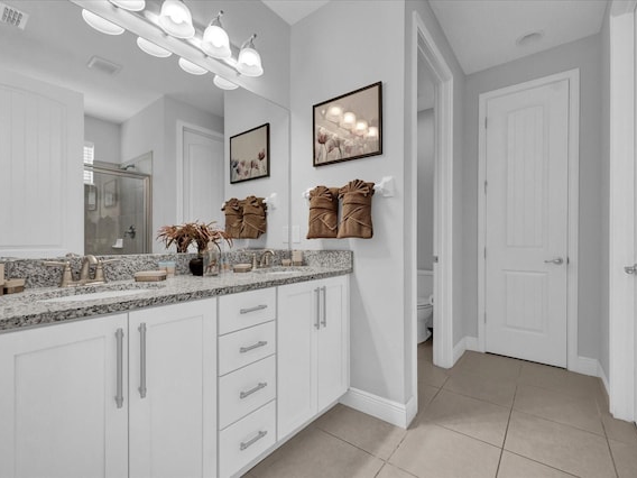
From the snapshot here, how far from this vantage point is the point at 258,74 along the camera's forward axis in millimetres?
1893

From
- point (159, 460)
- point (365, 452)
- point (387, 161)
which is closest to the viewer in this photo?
point (159, 460)

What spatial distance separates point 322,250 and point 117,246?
1.11 metres

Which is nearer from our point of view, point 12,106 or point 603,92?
point 12,106

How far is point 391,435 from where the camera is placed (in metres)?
1.60

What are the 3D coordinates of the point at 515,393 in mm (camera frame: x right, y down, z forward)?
(1329, 1040, 2012)

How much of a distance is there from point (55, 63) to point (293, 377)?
1.67m

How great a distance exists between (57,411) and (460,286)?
2746 mm

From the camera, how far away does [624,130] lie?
1.68 metres

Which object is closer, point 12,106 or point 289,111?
point 12,106

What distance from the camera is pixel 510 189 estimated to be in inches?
102

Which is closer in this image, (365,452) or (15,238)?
(15,238)

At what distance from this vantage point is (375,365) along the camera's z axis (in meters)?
1.78

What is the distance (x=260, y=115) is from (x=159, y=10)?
0.73m

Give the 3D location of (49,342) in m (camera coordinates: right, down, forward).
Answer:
(-0.68, 0.26, 0.79)

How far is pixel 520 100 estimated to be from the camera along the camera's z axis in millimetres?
2570

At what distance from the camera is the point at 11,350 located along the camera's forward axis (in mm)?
736

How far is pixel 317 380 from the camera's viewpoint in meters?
1.63

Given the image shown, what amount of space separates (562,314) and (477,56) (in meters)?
2.27

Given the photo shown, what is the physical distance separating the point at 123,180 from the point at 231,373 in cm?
102

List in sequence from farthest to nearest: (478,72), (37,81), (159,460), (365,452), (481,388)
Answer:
1. (478,72)
2. (481,388)
3. (365,452)
4. (37,81)
5. (159,460)

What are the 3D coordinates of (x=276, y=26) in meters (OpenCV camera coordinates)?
(-0.29, -1.49, 2.14)

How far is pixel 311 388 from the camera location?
5.19 feet
